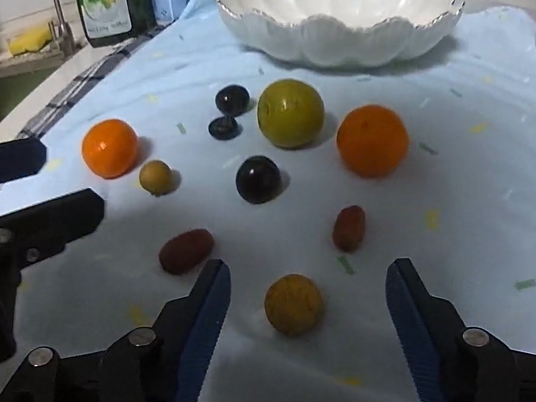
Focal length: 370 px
If the photo were flipped horizontally, which side would the blue cloth at (x=511, y=187) be on, right or left? Left.
If you cut the photo in half but wanted to keep the part of the blue cloth at (x=511, y=187), which half would you throw away, left or right? Left.
